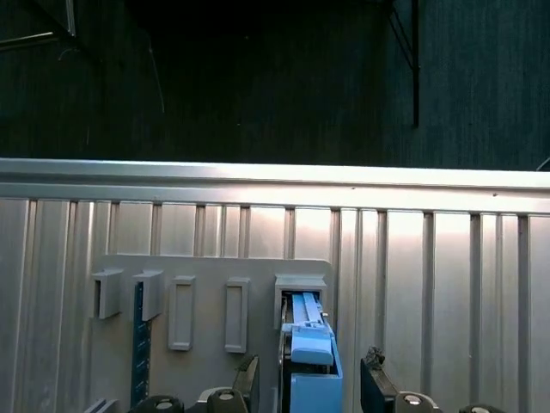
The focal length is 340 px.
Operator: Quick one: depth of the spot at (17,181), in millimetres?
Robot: about 308 millimetres
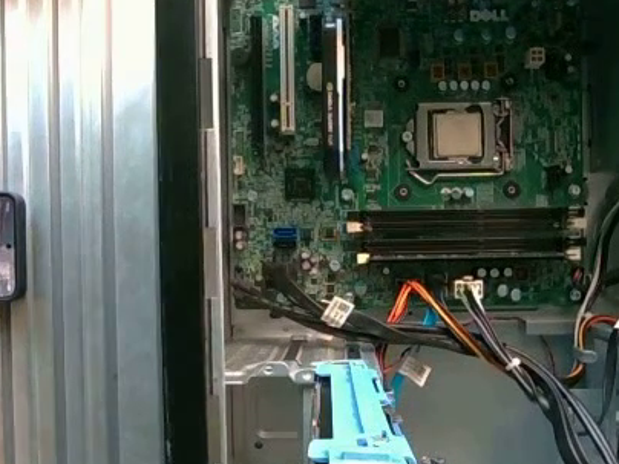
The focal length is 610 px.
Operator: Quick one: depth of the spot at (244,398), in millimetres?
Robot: about 435 millimetres
